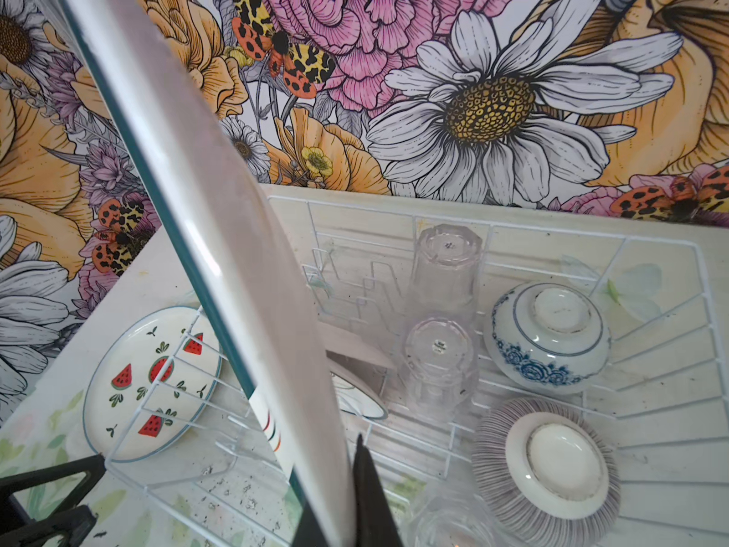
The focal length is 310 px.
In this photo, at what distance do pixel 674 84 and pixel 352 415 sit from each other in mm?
464

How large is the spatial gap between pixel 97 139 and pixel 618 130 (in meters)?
0.807

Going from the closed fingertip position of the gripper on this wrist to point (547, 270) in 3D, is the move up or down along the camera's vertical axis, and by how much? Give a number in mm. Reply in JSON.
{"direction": "up", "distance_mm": 57}

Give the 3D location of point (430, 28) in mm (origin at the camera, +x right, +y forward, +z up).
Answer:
(73, 366, 257)

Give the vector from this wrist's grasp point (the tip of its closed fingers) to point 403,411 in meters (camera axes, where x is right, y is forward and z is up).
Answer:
(0.051, 0.254, -0.093)

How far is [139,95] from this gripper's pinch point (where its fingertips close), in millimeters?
97

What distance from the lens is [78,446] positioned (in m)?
0.382

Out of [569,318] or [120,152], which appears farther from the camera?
[120,152]

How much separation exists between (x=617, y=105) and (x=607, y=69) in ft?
0.139

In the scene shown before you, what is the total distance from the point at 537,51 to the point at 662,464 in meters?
0.398

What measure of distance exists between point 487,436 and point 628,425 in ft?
0.496

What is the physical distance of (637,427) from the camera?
0.306m

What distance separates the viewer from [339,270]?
18.65 inches

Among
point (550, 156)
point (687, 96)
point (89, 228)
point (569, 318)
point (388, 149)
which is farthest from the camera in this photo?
point (89, 228)

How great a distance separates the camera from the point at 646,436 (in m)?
0.301

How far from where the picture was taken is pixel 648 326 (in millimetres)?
358

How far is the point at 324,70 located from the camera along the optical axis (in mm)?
440

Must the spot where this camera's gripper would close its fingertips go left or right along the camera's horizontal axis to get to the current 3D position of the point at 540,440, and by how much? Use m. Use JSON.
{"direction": "right", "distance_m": 0.144}

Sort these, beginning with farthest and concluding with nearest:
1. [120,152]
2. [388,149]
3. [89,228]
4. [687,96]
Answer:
[120,152] > [89,228] > [388,149] > [687,96]

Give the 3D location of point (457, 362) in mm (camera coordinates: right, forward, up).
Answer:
(76, 256, -70)

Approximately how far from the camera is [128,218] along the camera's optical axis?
0.613 m

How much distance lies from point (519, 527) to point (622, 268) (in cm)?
31.6

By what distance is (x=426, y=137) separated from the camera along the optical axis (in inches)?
18.33

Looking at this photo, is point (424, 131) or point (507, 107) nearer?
point (507, 107)

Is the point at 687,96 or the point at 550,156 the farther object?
the point at 550,156

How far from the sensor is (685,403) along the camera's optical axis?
0.312m

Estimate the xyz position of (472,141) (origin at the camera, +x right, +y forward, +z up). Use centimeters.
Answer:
(14.9, 44.9, 17.1)
